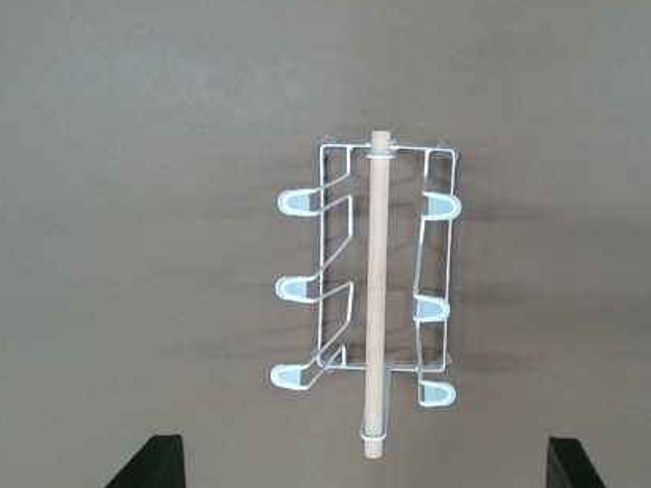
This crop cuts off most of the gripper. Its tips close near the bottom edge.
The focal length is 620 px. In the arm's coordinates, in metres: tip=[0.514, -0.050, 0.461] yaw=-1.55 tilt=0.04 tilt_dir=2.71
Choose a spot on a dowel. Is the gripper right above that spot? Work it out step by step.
Dowel: at (379, 156)
Where the gripper would land: (403, 246)
Gap right in the picture: about -0.011 m
Gap up in the picture: about 0.088 m
Picture right, in the arm's axes = (cos(yaw), sin(yaw)) = (cos(-1.55), sin(-1.55)) = (0.021, -1.000)
Picture up, in the arm's axes = (-sin(yaw), cos(yaw)) = (1.000, 0.021)
Move = gap right * picture right + gap up * picture up = -0.011 * (0.021, -1.000) + 0.088 * (1.000, 0.021) = (0.088, 0.013) m
Target = tip + move = (0.514, -0.050) + (0.088, 0.013) = (0.602, -0.037) m
Distance to move = sqrt(0.088^2 + 0.013^2) = 0.089 m
Lined up (within 0.02 m)? 0.089 >= 0.02, so no
